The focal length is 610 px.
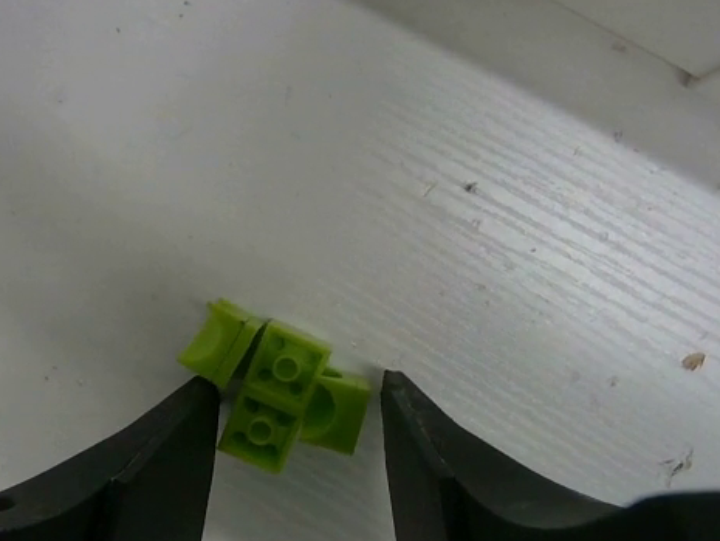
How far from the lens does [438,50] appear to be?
0.15m

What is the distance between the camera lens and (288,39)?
0.491ft

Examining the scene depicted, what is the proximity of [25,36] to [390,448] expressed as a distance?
0.13m

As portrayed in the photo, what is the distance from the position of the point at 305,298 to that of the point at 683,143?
99mm

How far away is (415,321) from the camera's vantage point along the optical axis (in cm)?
15.2

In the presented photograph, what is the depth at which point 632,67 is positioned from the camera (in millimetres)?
154

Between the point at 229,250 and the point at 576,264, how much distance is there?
8.5 cm

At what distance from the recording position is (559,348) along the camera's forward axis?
0.505 feet

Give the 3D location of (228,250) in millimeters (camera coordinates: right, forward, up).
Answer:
(-32, 150, 5)

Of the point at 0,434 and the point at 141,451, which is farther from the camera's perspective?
the point at 0,434

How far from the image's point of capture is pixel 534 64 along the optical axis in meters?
0.15

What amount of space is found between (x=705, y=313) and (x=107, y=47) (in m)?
0.16

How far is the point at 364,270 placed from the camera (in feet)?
0.50

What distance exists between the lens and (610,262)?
154 mm

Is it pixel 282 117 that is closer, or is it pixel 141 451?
pixel 141 451

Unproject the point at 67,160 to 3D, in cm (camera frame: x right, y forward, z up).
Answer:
(-7.2, 14.8, 2.7)

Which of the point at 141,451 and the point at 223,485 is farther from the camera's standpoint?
the point at 223,485

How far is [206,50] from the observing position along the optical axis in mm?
149

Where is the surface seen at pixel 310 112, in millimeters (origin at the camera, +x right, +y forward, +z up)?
(-12, 150, 38)

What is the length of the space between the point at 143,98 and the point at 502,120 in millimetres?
87

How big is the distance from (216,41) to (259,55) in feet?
0.04
